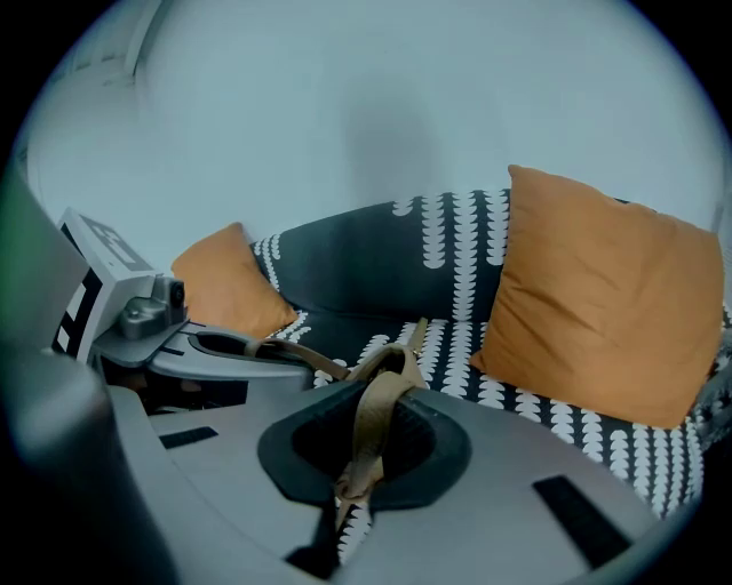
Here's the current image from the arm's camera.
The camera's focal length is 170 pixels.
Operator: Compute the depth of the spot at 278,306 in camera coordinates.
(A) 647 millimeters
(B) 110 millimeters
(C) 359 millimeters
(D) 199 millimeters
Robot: A
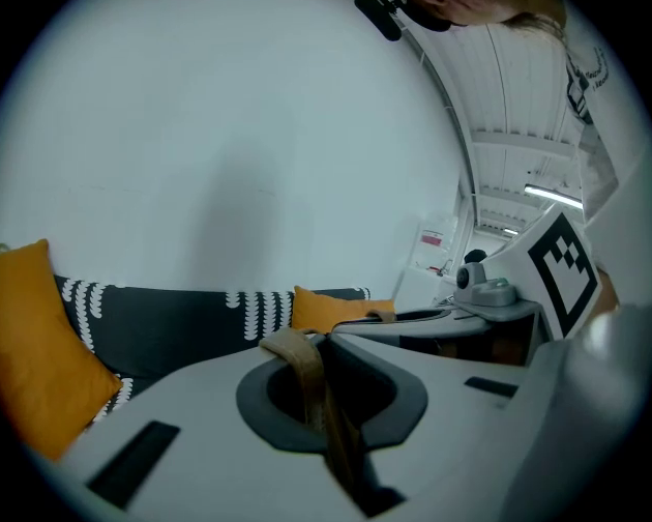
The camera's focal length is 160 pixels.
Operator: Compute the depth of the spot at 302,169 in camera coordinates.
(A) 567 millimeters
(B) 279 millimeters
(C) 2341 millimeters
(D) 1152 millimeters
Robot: A
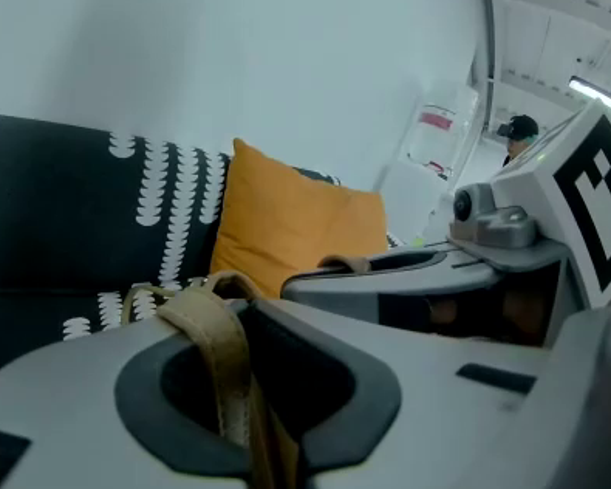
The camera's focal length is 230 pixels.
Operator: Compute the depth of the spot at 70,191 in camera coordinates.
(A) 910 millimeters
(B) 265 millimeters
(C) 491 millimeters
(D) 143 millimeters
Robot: B
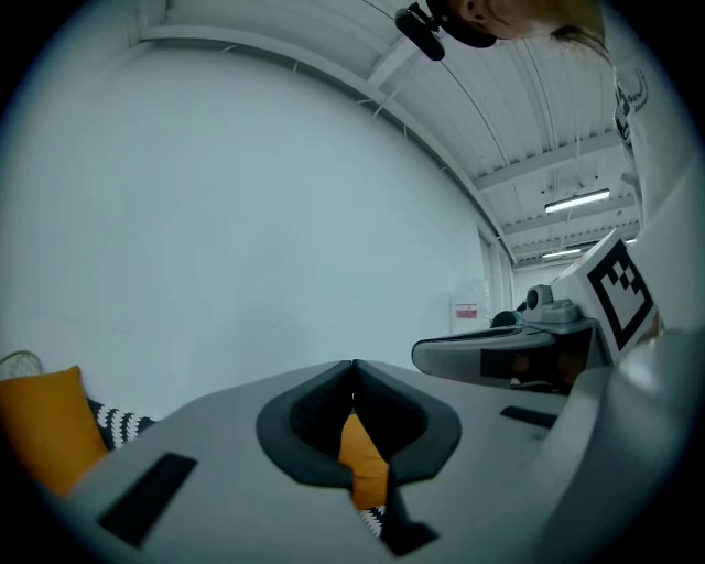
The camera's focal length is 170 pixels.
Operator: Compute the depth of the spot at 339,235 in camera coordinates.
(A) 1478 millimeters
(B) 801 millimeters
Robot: B
